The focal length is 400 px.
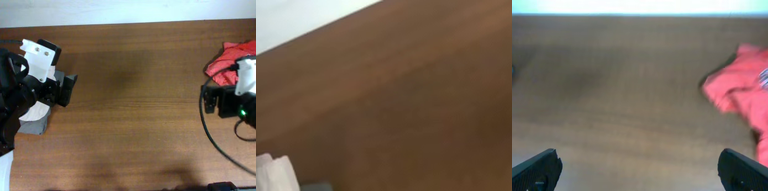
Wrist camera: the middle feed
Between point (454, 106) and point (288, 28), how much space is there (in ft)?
0.94

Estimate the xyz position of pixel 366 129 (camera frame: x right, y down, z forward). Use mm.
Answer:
(-22, 47, 555)

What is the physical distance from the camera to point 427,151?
1.705 feet

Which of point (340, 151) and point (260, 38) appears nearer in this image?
point (340, 151)

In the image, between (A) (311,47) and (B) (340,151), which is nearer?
(B) (340,151)

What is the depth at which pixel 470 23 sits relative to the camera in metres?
0.61

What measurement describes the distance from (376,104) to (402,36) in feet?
0.40

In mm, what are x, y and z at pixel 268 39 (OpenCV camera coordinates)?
(-173, -85, 647)

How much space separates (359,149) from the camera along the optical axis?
542 millimetres

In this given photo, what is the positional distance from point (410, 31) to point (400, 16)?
1.40 inches

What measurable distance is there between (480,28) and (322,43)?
0.25 metres

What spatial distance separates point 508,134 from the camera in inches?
19.87

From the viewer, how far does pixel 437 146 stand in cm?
51.9

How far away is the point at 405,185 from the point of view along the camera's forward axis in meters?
0.50

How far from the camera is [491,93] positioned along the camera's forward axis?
1.772ft

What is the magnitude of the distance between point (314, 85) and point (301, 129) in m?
0.07

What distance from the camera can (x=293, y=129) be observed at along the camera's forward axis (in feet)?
1.90

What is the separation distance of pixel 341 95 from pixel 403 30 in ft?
0.46

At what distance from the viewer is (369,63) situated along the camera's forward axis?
60.8 cm

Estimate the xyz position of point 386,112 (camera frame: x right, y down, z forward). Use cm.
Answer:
(0.5, 2.4, 56.1)
